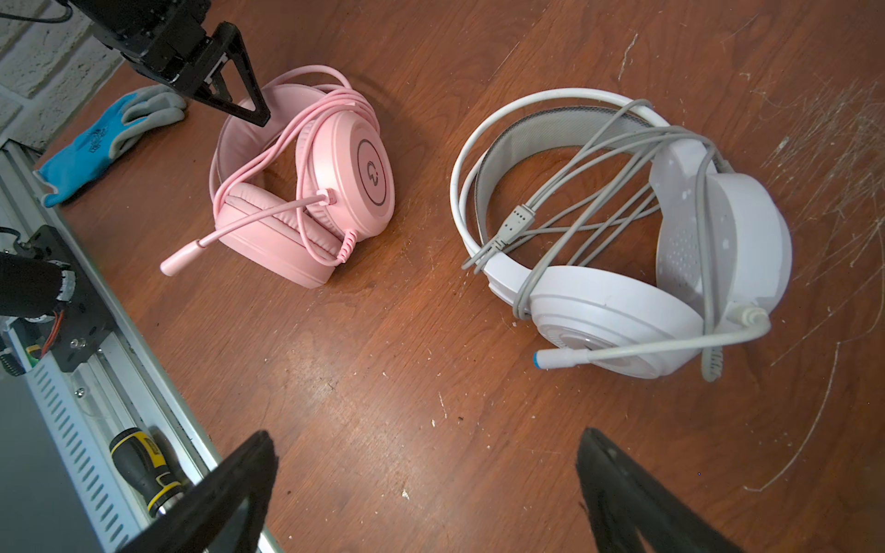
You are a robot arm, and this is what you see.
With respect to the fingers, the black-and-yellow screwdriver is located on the left.
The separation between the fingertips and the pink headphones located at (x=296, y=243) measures 18.0cm.
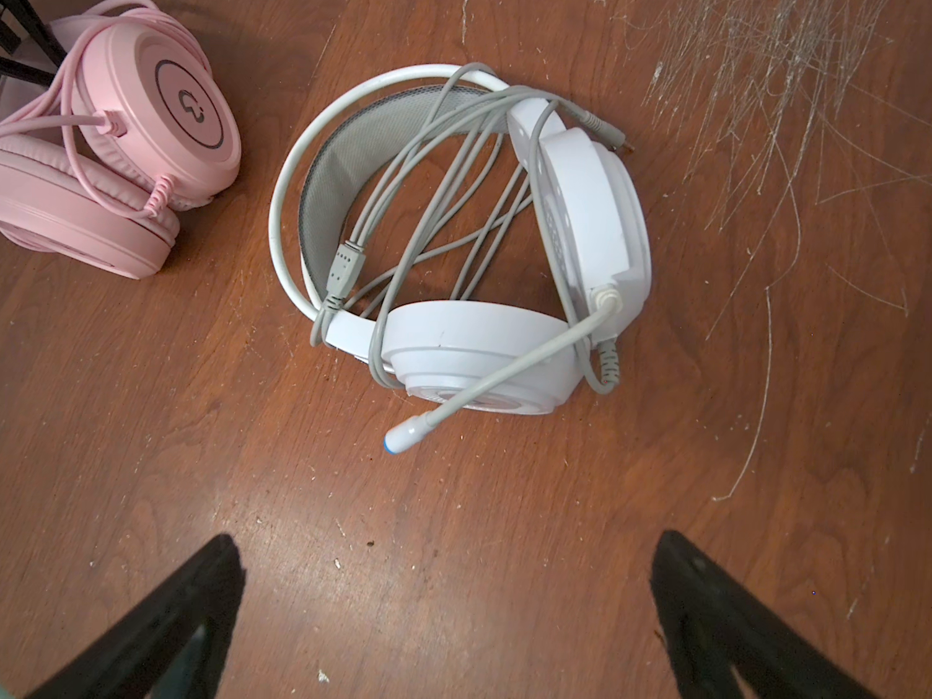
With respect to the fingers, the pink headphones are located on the left.
